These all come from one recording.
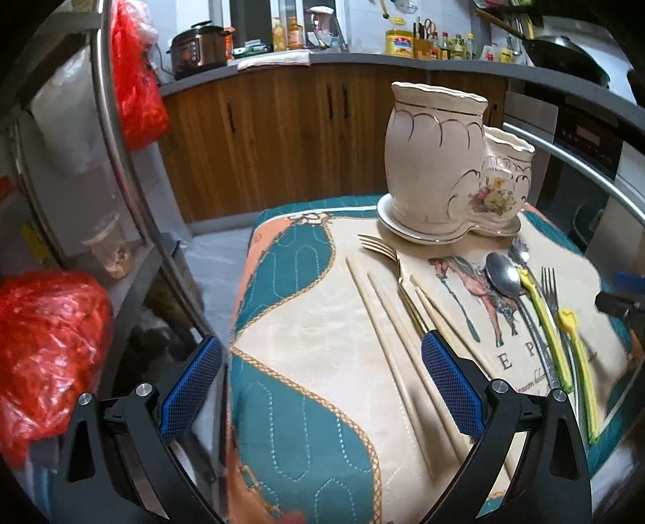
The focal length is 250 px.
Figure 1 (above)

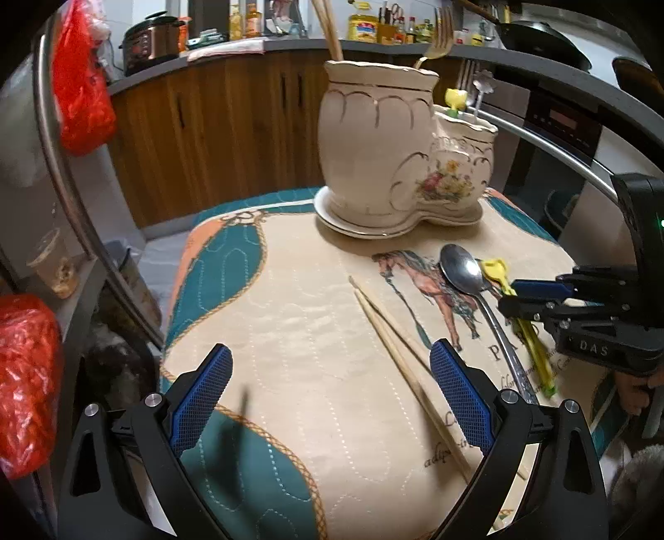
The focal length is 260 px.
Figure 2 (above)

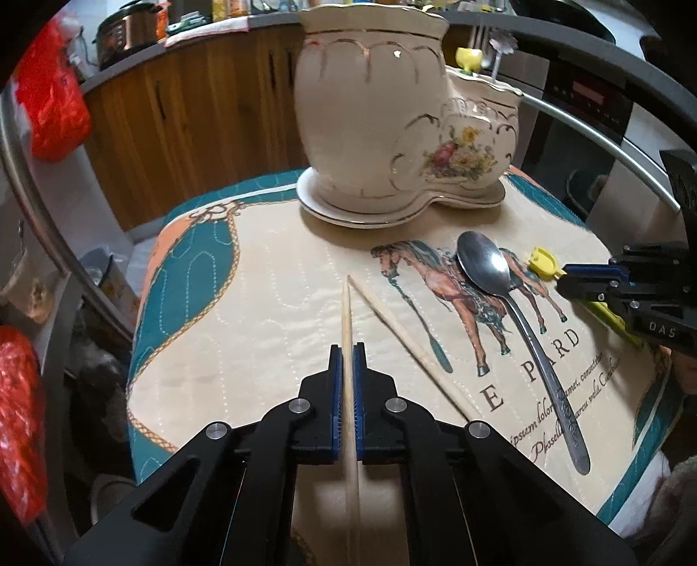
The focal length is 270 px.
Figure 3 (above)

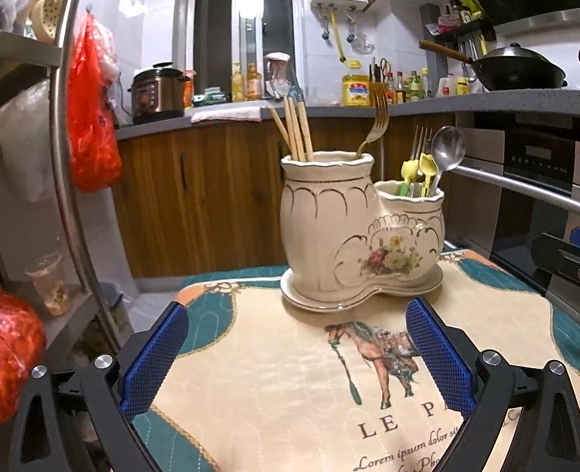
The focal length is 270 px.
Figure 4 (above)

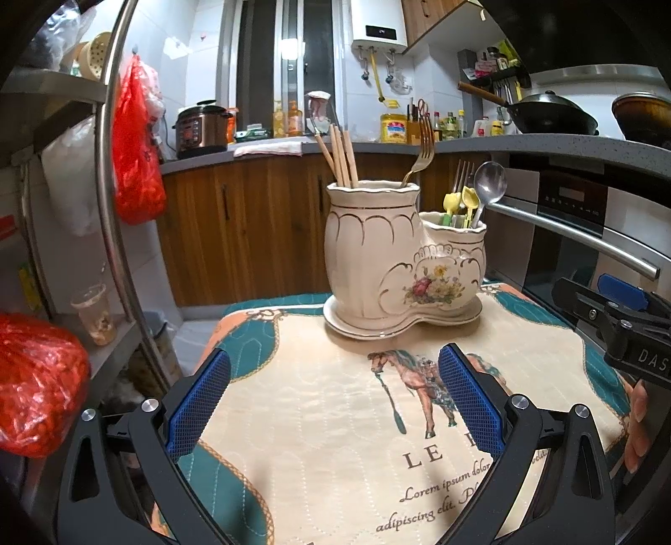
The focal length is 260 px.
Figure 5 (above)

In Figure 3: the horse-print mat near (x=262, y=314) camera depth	14.5cm
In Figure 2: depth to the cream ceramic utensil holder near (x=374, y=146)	15.3cm
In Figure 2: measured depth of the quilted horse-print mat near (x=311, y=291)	18.7cm
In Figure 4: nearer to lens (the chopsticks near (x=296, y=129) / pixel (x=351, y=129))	the chopsticks near (x=296, y=129)
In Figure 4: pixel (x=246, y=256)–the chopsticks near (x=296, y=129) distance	98.8cm
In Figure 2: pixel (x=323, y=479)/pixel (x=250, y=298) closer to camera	pixel (x=323, y=479)
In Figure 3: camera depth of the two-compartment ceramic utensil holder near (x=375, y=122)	11.5cm
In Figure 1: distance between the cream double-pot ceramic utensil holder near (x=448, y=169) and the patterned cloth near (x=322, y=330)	15.4cm
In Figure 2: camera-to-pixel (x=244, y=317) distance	16.8cm
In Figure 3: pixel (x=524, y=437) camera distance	9.9cm
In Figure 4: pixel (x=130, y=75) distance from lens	106.5cm
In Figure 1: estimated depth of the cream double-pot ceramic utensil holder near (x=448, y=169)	16.5cm
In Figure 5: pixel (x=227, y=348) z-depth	24.2cm
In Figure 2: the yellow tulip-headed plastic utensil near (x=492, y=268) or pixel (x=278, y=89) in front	the yellow tulip-headed plastic utensil near (x=492, y=268)
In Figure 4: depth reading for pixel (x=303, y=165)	21.1cm
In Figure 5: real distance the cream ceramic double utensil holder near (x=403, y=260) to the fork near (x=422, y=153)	11.6cm
